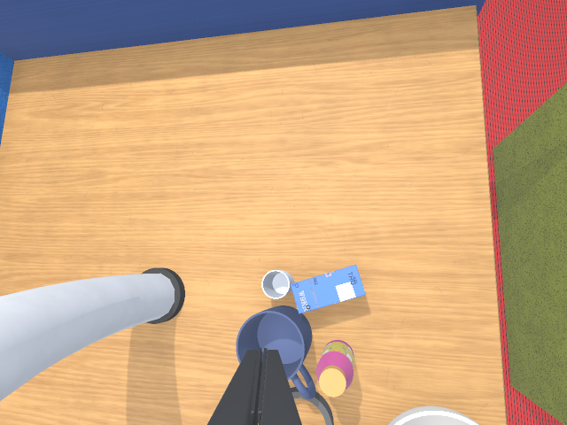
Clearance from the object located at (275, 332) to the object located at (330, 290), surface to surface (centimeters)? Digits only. 0.6
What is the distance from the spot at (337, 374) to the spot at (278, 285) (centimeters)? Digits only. 18.2
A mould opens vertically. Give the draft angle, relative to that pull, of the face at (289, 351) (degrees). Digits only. 90
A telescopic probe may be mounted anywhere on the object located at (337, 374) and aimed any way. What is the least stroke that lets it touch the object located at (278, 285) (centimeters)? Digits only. 9.1
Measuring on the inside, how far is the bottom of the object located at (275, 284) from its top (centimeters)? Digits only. 5.0
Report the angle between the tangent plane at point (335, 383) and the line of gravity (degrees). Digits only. 90
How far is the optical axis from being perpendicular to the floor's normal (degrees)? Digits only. 75
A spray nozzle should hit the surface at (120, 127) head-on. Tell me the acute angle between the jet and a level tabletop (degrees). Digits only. 90
